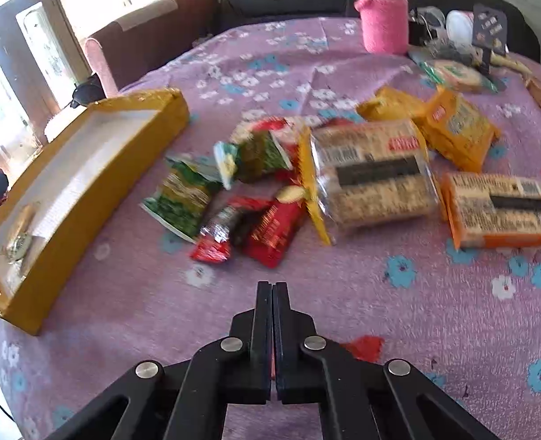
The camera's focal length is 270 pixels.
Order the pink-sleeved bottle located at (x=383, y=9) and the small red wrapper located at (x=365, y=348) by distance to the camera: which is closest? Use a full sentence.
Of the pink-sleeved bottle located at (x=383, y=9) and the small red wrapper located at (x=365, y=348), the lower depth value goes to the small red wrapper.
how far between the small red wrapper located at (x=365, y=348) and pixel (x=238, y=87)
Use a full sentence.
The estimated distance from pixel (x=238, y=87) to the small red wrapper located at (x=365, y=348) is 34.8 cm.
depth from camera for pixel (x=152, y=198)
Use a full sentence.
Pixel (x=152, y=198) lies at roughly 19.6 cm from the camera.
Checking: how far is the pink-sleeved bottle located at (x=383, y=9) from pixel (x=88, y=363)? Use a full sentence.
The real-world distance between the pink-sleeved bottle located at (x=383, y=9) and pixel (x=88, y=363) is approximately 52.2 cm.
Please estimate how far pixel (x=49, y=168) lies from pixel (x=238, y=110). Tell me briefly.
Straight-line distance, pixel (x=49, y=168) to pixel (x=238, y=110): 31.0 cm.
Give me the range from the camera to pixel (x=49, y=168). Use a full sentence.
Pixel (x=49, y=168) appears at a camera distance of 31.6 cm.
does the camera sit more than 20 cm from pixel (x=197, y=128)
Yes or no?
Yes.
